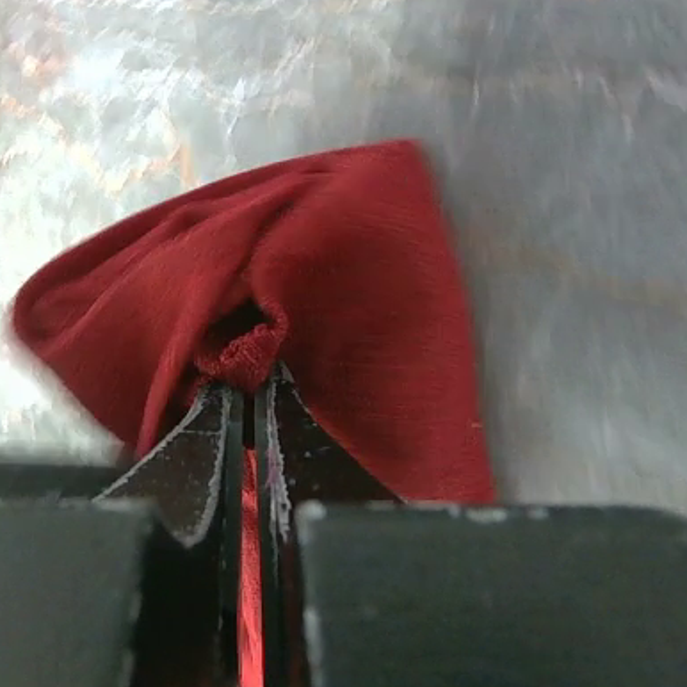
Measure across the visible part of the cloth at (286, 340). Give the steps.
True size ≈ 7.9 cm
Endpoints: (52, 370), (473, 317)
Size in the image = √((473 − 52)² + (370 − 317)²) = 424 px
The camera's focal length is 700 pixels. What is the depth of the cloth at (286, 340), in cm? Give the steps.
Distance from the camera = focal length × true size ÷ size in the image = 700 × 7.9 ÷ 424 = 13.0 cm
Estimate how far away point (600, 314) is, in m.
0.118
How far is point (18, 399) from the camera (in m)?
0.301
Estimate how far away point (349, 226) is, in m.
0.122
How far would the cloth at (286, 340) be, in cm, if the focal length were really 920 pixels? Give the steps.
Distance from the camera = focal length × true size ÷ size in the image = 920 × 7.9 ÷ 424 = 17.1 cm
